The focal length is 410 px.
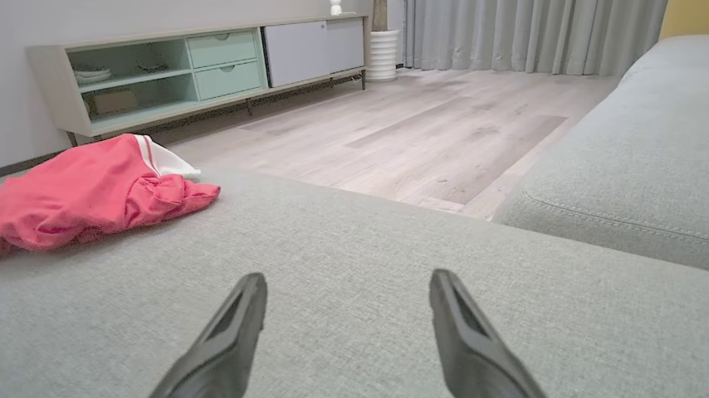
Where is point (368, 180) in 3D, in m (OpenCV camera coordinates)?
(0.048, -0.066, 1.518)

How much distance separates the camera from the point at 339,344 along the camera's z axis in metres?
0.213

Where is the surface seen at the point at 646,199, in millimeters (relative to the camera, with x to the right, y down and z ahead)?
(319, 1, 454)

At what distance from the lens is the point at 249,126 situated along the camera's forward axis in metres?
2.349

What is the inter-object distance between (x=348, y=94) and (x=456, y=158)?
1520 mm

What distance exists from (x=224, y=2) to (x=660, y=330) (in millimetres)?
2758

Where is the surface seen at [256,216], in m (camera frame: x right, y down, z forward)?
(-0.093, 0.017, 0.384)

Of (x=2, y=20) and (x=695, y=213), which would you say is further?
(x=2, y=20)

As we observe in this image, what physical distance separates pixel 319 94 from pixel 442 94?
87.1 cm

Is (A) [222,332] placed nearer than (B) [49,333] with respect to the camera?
Yes

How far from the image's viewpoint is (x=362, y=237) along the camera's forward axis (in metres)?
0.332

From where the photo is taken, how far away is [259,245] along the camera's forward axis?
32.4 centimetres

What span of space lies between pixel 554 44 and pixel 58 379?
3761 mm

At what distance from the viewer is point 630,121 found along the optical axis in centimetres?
68.6

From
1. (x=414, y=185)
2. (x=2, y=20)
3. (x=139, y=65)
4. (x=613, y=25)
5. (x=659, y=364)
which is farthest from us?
(x=613, y=25)

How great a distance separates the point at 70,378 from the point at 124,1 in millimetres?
2374

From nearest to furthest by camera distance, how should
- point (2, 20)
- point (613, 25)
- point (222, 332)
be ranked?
point (222, 332)
point (2, 20)
point (613, 25)

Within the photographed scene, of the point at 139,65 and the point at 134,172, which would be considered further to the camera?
the point at 139,65

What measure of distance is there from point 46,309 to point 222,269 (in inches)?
4.81

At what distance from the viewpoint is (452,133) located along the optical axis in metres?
1.992

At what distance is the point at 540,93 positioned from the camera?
2.676m

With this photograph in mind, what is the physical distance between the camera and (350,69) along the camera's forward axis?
297.1 cm

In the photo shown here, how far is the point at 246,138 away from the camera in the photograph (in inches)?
83.80
